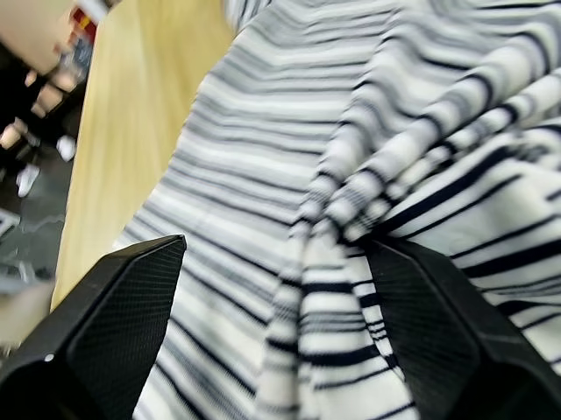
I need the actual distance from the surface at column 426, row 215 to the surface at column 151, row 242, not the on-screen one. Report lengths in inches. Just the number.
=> 3.3
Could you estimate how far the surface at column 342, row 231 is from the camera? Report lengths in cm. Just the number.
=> 8.6
